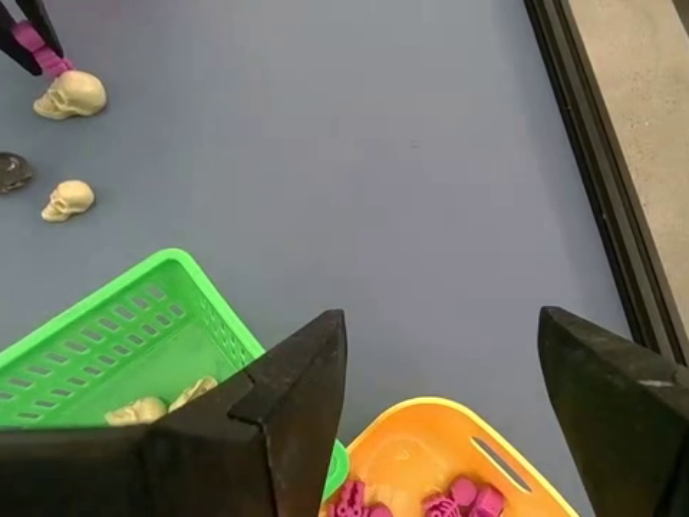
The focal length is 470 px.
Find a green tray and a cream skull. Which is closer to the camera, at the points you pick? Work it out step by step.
Green tray: pixel (151, 335), depth ≈ 21.2 cm
Cream skull: pixel (75, 95), depth ≈ 24.0 cm
Depths: 21.2 < 24.0
Closer to the camera: green tray
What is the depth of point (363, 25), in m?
0.305
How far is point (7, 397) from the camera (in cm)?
17.4
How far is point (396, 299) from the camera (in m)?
0.251
